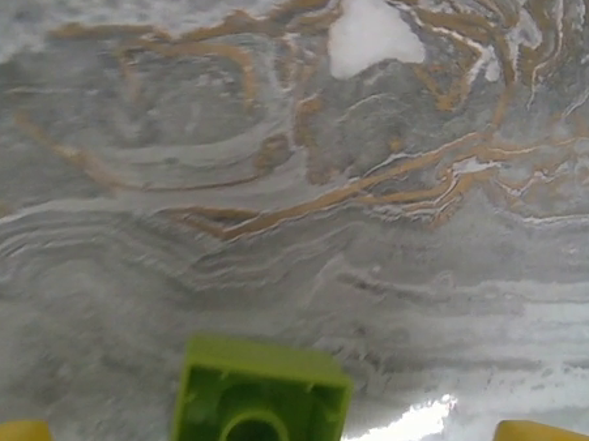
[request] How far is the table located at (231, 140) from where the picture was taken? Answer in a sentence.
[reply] Looking through the camera, the table located at (231, 140) is about 4.4 inches away.
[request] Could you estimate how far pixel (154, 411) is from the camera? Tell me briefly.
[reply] Pixel (154, 411) is at a depth of 4.4 inches.
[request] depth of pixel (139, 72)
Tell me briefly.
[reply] The distance between the lens and pixel (139, 72) is 4.3 inches.
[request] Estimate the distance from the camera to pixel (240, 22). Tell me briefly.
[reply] The camera is separated from pixel (240, 22) by 4.4 inches.
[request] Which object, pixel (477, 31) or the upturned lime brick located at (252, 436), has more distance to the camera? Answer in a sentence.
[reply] Comparing the upturned lime brick located at (252, 436) and pixel (477, 31), the more distant object is pixel (477, 31).
